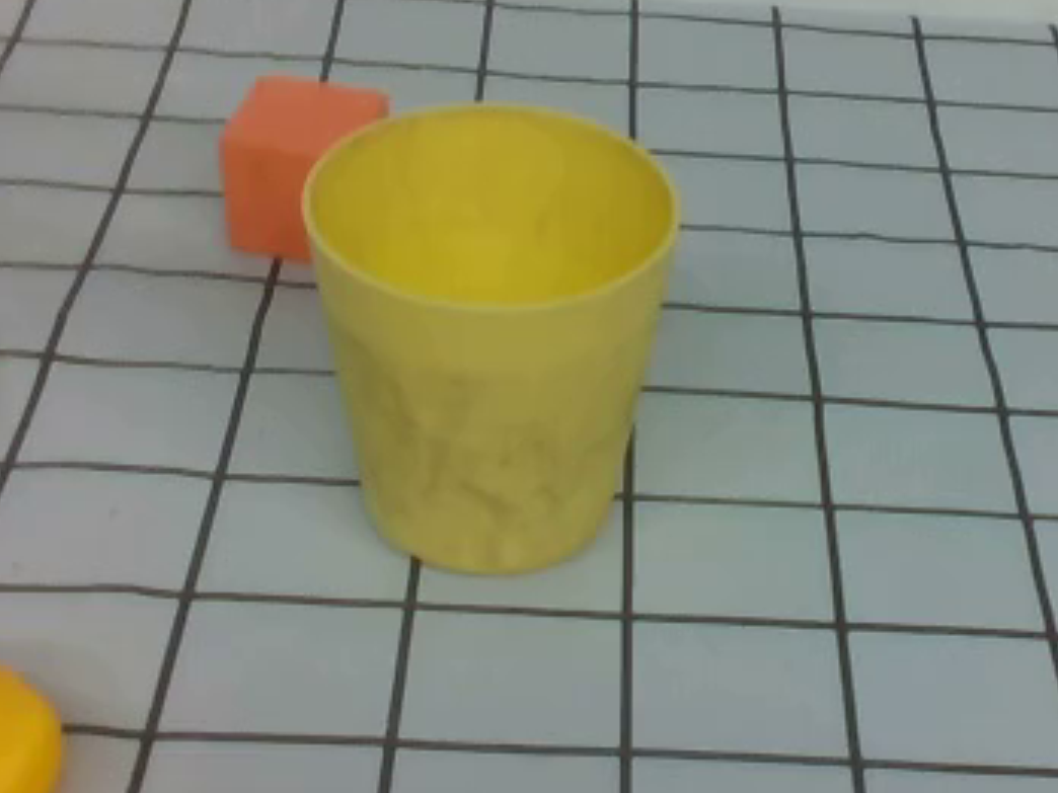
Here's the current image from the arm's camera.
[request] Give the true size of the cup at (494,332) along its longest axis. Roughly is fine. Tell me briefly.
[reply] Best guess, 104mm.
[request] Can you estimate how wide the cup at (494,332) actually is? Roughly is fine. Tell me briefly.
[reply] roughly 65mm
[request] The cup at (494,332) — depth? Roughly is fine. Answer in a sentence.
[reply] The depth is 351mm.
